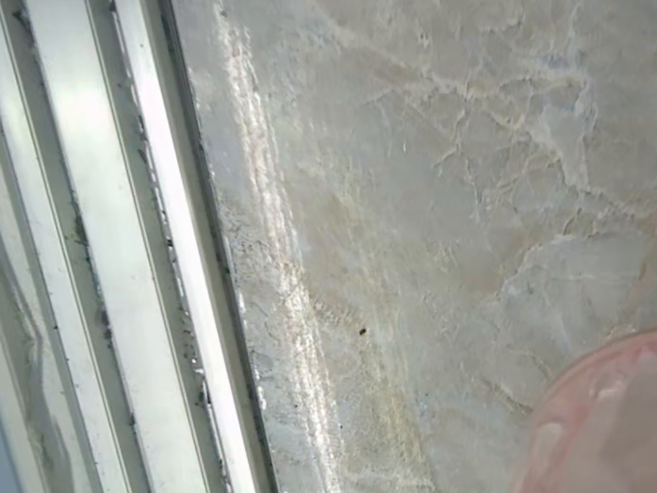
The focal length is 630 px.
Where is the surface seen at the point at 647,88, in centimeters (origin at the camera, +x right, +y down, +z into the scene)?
(10.5, -5.0, 20.1)

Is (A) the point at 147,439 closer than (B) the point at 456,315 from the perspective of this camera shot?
No

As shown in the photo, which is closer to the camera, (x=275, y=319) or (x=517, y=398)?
(x=517, y=398)

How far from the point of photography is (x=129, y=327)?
0.820ft

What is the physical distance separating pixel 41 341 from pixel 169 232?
0.059 m

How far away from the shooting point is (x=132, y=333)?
0.250m

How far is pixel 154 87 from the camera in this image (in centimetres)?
24.3

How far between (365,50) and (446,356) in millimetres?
101

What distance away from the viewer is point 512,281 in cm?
21.5

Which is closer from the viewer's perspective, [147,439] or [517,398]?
[517,398]

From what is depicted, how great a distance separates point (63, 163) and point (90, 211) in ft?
0.065

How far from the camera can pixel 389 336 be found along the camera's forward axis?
8.90 inches

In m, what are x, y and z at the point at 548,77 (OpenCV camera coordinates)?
(0.073, -0.052, 0.209)

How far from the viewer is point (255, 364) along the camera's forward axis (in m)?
0.238

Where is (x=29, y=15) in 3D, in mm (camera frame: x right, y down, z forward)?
(-94, -69, 252)

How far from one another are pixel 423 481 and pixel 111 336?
0.410ft

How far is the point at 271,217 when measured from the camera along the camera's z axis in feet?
0.770

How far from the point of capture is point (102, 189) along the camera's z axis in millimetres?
249

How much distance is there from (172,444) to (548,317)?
144mm

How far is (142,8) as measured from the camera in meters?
0.242

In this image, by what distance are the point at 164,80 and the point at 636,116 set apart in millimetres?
159
